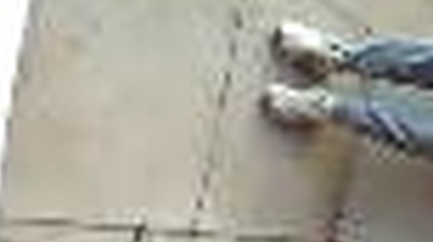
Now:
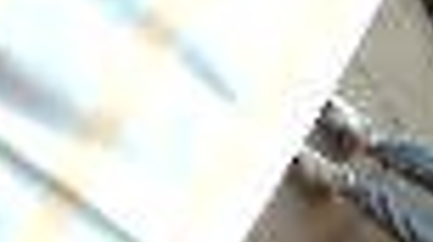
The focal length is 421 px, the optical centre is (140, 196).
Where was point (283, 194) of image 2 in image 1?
[265, 141]
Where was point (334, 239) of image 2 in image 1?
[339, 169]
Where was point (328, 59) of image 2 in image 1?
out of view
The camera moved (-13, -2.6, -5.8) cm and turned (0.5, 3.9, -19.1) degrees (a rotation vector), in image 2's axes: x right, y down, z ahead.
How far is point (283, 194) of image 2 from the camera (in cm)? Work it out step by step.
In image 1: (265, 141)
Lens distortion: too large to triangulate
Estimated depth ≈ 131.7 cm
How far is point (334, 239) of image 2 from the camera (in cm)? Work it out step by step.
In image 1: (339, 169)
Lens distortion: too large to triangulate
Estimated depth ≈ 154.5 cm
